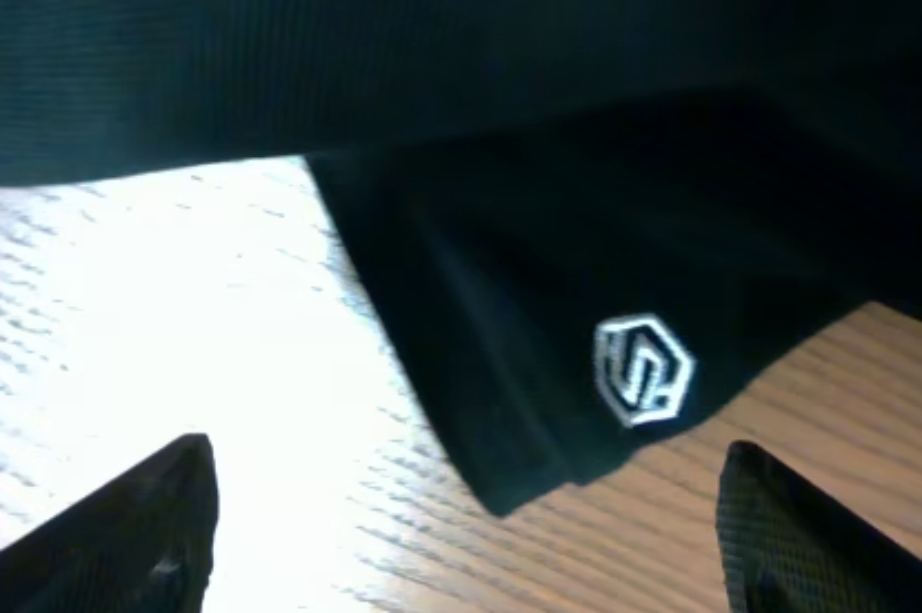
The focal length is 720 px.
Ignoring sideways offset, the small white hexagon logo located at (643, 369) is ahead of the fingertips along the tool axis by 1.8 cm.
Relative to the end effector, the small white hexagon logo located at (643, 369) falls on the right.
